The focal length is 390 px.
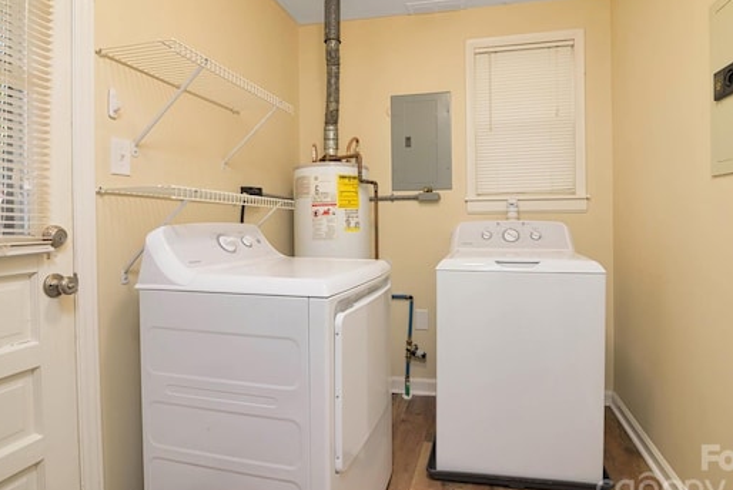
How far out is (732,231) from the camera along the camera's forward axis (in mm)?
1087

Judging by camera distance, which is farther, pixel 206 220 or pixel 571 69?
pixel 571 69

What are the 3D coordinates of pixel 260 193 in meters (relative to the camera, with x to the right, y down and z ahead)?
(-0.56, -0.28, 2.11)

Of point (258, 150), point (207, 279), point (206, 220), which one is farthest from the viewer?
point (258, 150)

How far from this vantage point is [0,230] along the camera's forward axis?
1.07 m

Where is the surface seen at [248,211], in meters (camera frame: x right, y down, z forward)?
(-0.63, -0.19, 2.17)

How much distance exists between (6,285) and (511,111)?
2.43m

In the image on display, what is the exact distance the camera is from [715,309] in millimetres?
1187

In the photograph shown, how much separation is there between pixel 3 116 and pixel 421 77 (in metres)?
2.05

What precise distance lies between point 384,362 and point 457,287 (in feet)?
1.38

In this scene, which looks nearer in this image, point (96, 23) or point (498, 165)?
point (96, 23)

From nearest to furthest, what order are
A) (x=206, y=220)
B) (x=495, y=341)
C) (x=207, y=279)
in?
(x=207, y=279) < (x=495, y=341) < (x=206, y=220)

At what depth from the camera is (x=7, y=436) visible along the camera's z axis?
1.13 meters

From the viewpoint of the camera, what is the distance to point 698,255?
1280 mm

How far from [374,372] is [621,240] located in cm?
163

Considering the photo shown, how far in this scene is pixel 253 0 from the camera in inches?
84.8

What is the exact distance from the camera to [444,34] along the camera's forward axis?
7.90ft

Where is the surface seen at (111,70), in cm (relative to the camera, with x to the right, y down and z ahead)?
(-86, -60, 135)

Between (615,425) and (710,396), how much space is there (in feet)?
3.19

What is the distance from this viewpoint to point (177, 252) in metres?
1.27

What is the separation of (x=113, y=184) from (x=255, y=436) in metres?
0.95

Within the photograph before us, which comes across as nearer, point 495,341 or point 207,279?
point 207,279

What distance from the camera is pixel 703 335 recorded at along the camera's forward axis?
1257 mm
